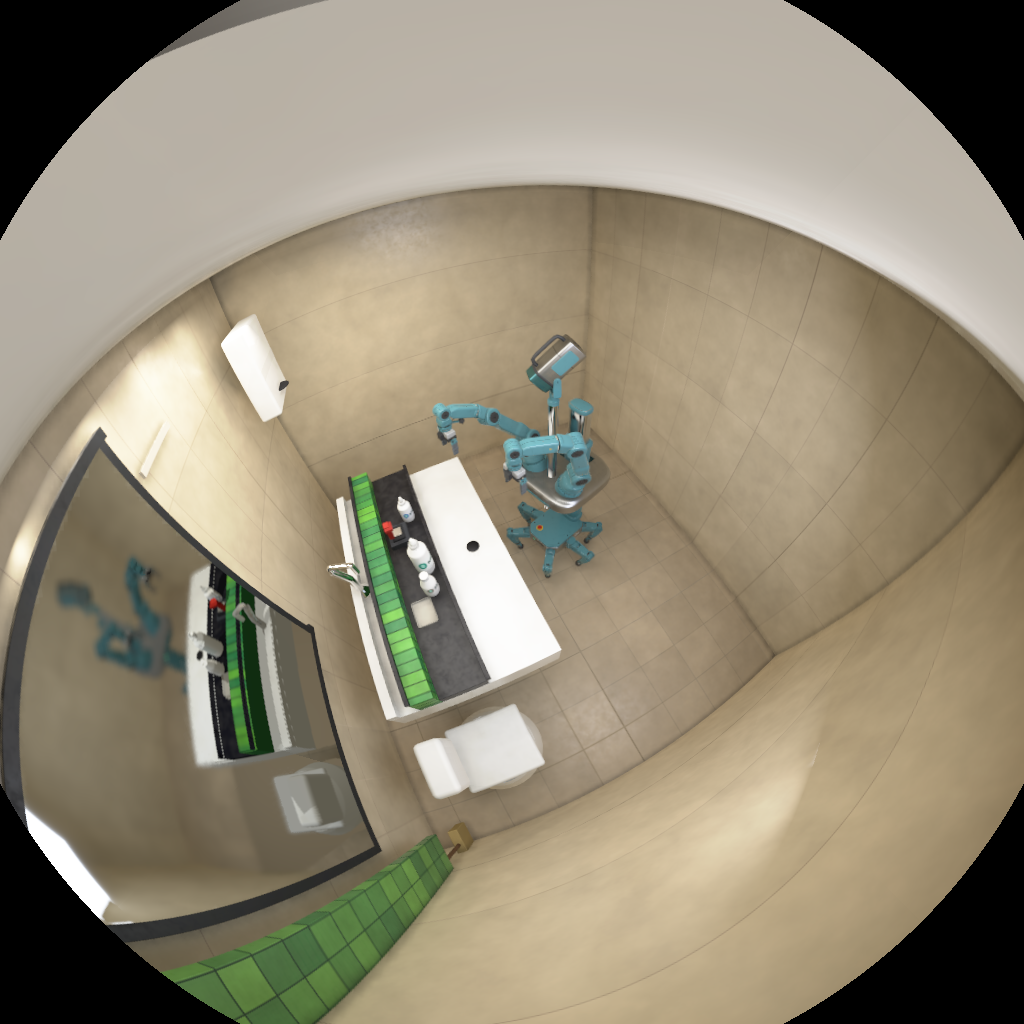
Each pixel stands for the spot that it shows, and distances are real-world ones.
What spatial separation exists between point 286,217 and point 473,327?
261.5 centimetres

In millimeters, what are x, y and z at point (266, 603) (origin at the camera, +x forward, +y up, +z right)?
(1175, -382, -1026)

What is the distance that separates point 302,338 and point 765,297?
2757 mm

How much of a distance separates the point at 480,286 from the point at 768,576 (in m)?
2.855

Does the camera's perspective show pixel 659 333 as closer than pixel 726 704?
No

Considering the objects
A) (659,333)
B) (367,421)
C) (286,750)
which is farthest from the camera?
(367,421)

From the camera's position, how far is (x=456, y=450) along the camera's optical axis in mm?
1691

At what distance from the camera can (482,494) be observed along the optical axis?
3.063 meters

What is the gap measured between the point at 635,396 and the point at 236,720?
3090 millimetres

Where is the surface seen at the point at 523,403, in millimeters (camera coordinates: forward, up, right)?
(3155, 1013, 107)

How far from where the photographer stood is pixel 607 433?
326.6cm

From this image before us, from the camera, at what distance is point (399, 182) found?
107mm

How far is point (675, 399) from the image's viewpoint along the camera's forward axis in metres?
2.207

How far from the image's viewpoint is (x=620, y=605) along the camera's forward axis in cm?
236.4

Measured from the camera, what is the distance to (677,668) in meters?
2.038

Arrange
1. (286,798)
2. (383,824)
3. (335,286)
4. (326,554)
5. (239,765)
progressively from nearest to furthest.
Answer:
(239,765), (286,798), (383,824), (335,286), (326,554)

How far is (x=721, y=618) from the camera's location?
220.7 centimetres

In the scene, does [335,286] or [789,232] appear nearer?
[789,232]

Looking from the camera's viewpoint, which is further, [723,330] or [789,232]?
[723,330]

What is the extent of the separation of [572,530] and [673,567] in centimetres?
88.2

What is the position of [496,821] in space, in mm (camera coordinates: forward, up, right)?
(1531, -1875, -94)

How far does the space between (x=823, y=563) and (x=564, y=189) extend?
297.7 centimetres

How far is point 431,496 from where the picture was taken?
2032mm
